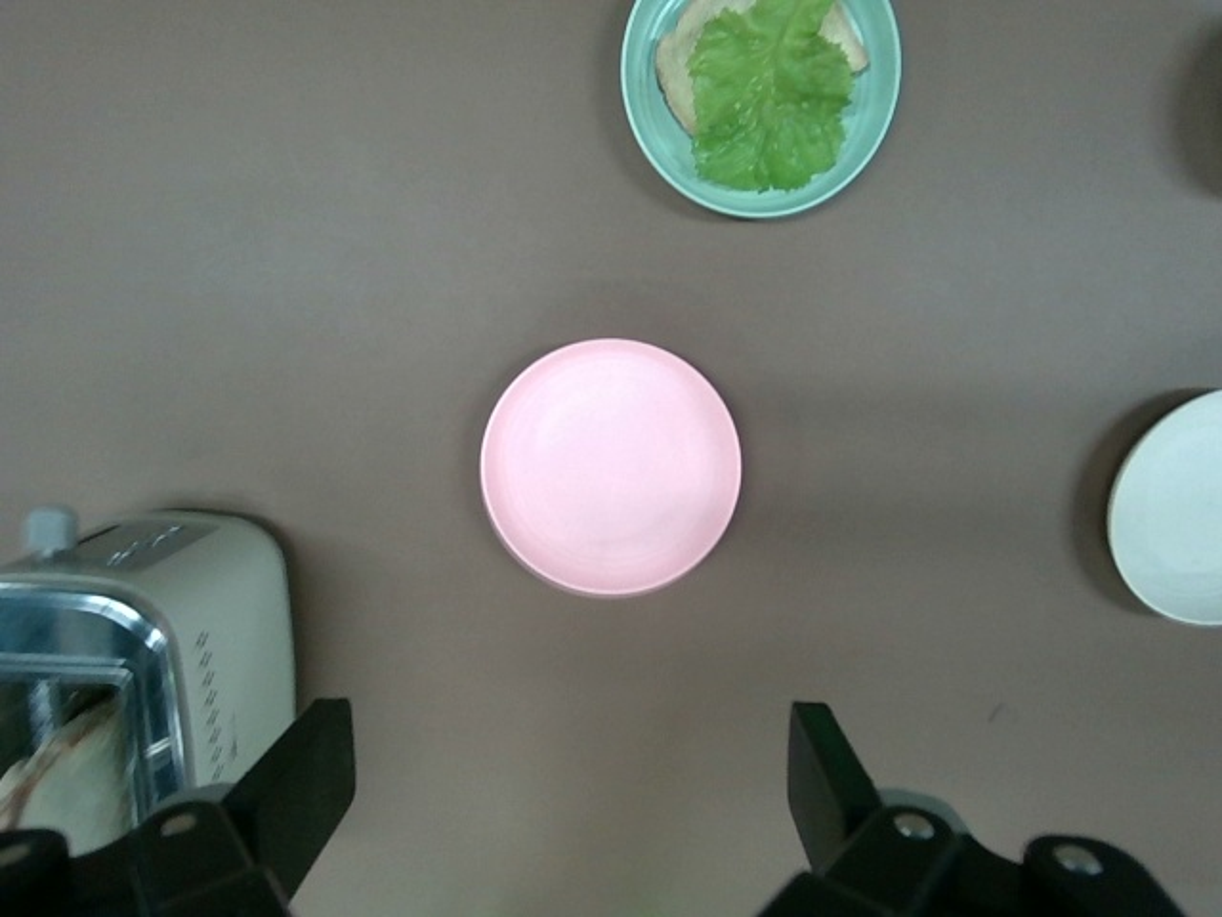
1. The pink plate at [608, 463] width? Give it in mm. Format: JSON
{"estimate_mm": 197}
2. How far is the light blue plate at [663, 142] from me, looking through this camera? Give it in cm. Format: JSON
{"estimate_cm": 51.9}
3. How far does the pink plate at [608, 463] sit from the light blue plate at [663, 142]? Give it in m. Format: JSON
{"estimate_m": 0.235}
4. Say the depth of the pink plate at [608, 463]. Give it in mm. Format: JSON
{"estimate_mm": 574}
